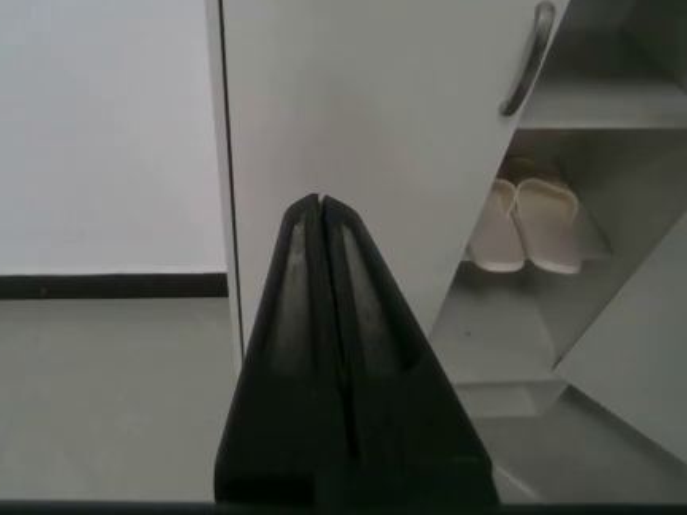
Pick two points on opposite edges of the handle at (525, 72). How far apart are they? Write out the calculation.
Real span ≈ 8.4 cm
Edges: (511, 115), (551, 2)
Span in pixels = √((551 − 511)² + (115 − 2)²) = 120 px
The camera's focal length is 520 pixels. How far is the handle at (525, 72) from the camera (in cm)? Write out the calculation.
Depth = focal length × real span / span in pixels = 520 × 8.4 / 120 = 36.4 cm
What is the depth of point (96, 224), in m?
0.846
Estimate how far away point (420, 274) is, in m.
0.553
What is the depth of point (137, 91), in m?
0.677
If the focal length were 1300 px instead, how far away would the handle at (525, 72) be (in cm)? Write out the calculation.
Depth = focal length × real span / span in pixels = 1300 × 8.4 / 120 = 91.0 cm
